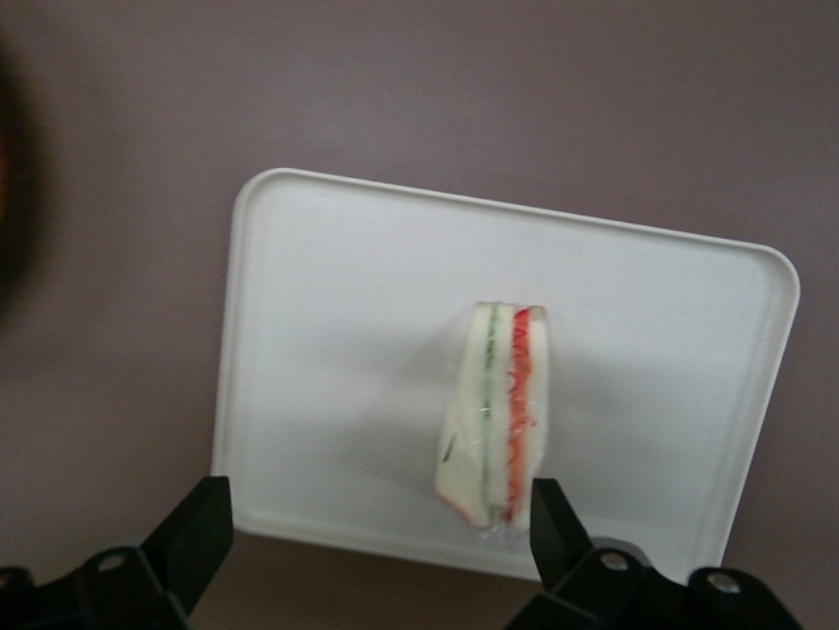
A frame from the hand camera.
1. Can you tell me which is farther away, the sandwich or the cream tray?
the cream tray
2. How much does the sandwich measure along its longest side? Use inches. Round it.
6 inches
3. So how far is the sandwich at (497, 414) from the cream tray at (342, 330)? Use inches. Round it.
5 inches
